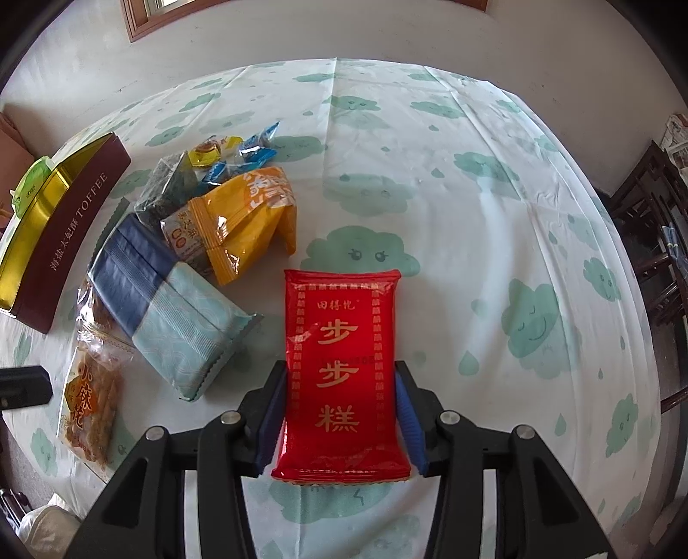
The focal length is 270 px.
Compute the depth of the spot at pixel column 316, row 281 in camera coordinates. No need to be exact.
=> 13 centimetres.
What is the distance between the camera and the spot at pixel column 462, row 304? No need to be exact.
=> 14 centimetres.
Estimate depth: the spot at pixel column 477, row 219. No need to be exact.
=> 17 centimetres.
